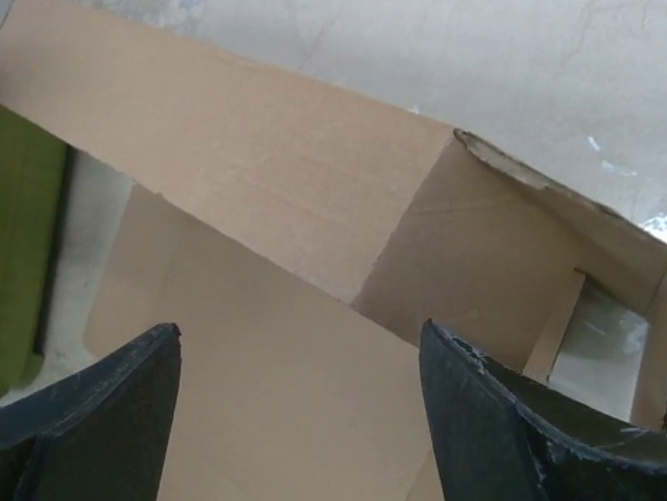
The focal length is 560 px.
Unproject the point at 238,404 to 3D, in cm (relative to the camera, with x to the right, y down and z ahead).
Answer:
(-7.1, 11.4, 40.6)

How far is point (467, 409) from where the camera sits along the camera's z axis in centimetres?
10.4

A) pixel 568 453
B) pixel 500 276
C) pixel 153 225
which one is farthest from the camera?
pixel 153 225

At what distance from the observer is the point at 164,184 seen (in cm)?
20.1

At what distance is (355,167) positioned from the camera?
0.17 m

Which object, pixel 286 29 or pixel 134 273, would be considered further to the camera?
pixel 134 273

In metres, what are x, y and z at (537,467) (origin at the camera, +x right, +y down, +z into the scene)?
(0.027, 0.029, 0.074)

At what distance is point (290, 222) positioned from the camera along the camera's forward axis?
0.566 feet

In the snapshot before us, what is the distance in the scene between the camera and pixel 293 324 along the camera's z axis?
0.39 meters

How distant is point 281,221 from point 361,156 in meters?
0.03

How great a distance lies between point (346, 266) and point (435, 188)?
0.03m

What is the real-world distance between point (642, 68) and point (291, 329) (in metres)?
0.26

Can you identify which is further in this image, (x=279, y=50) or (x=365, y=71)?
(x=279, y=50)

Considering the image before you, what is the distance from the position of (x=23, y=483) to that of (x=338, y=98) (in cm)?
14.2

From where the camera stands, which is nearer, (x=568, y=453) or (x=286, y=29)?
(x=568, y=453)

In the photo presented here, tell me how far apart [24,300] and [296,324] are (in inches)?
10.87

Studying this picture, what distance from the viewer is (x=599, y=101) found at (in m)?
0.31

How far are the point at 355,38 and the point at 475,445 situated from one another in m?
0.34

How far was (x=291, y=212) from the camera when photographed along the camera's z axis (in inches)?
6.82

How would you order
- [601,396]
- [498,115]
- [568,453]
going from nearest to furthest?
[568,453]
[601,396]
[498,115]

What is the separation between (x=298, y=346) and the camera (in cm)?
38.5

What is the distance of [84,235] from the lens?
0.51 m

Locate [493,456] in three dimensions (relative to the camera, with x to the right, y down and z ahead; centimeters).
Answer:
(2.6, 3.3, 9.0)
